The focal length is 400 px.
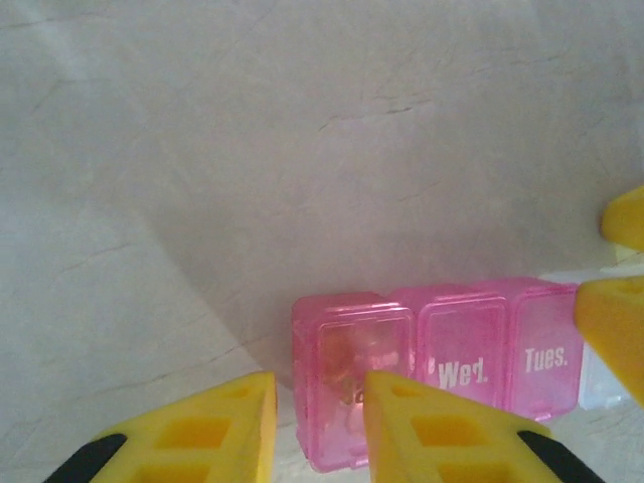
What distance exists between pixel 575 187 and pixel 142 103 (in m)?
0.15

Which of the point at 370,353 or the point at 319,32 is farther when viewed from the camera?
the point at 319,32

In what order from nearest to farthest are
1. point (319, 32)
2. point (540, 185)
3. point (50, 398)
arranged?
1. point (50, 398)
2. point (319, 32)
3. point (540, 185)

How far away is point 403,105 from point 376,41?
21mm

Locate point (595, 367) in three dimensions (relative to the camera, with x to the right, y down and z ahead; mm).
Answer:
(86, 39, 121)

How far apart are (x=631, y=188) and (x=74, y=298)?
0.649 feet

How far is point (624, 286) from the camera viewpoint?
98 millimetres

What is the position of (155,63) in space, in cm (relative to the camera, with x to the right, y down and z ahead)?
(-4.1, -4.6, 10.1)

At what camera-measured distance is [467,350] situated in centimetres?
10.3

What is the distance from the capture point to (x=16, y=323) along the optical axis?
0.297ft

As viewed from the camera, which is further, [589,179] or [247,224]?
[589,179]

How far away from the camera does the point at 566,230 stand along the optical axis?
145 millimetres

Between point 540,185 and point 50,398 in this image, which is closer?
point 50,398

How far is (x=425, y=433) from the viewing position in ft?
0.23

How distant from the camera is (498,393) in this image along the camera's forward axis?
0.11m

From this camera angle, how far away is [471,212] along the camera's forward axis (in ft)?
0.43

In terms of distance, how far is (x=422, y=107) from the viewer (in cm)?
12.6

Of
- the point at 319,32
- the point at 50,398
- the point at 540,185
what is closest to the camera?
the point at 50,398

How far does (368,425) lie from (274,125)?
80 millimetres

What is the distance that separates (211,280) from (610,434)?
16.2cm

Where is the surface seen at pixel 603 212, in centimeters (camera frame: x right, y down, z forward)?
(11.1, -1.2, 15.1)

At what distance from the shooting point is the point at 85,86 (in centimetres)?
9.6

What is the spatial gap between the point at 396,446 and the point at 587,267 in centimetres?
12.7
